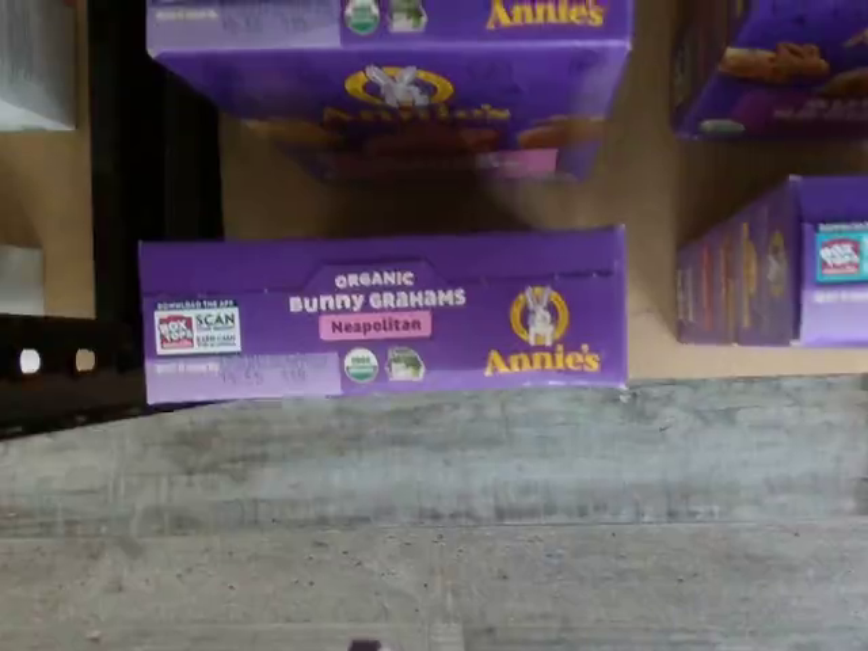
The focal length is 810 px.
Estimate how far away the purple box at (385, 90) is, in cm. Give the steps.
True size ≈ 13.4 cm
Opposite edges: (200, 90), (615, 90)
Size in pixels = 615 - 200 = 415 px
Depth = focal length · true size / size in pixels = 810 · 13.4 / 415 = 26.2 cm
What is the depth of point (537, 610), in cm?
48.8
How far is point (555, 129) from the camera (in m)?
0.304
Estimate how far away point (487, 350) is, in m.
0.223
